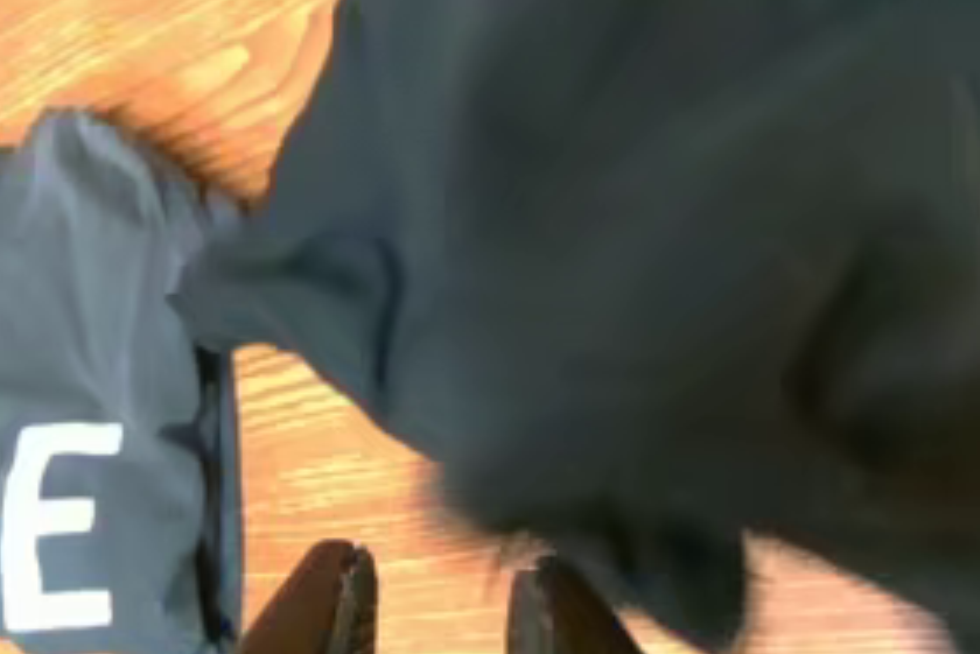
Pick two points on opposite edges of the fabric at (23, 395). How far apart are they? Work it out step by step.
Actual size ≈ 21.5 cm
Opposite edges: (21, 145), (27, 649)
Size in the image = √((27 − 21)² + (649 − 145)²) = 504 px
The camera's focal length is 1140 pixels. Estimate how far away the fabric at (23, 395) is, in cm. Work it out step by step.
Depth = focal length × actual size / size in the image = 1140 × 21.5 / 504 = 48.6 cm
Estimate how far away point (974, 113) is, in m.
0.323
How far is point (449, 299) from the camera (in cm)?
39.1
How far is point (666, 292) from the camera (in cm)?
35.1
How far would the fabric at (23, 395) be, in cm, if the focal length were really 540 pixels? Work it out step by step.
Depth = focal length × actual size / size in the image = 540 × 21.5 / 504 = 23.0 cm
